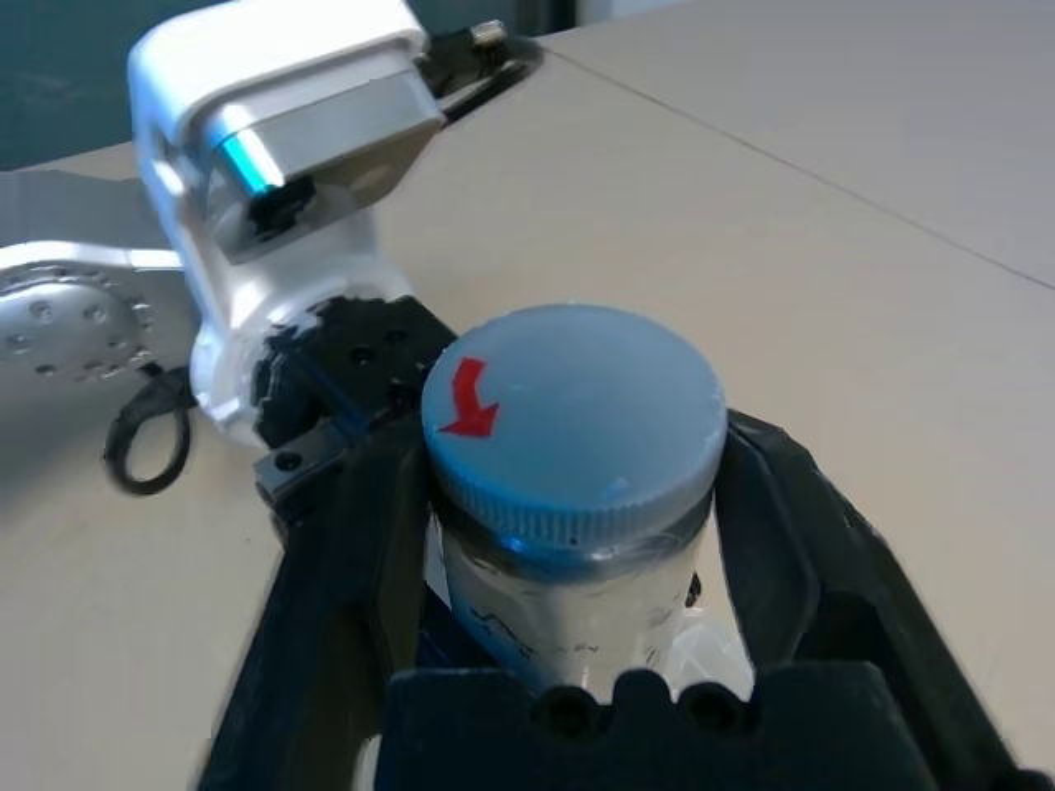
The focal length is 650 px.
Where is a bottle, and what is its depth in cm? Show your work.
Location: (572, 419)
Opposite edges: (435, 470), (702, 527)
Apparent size = √((702 − 435)² + (527 − 470)²) = 273 px
Real size ≈ 5.0 cm
Depth = focal length × real size / apparent size = 650 × 5.0 / 273 = 11.9 cm
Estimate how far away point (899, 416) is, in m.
0.34
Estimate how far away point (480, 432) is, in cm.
11.6
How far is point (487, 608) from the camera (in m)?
0.13
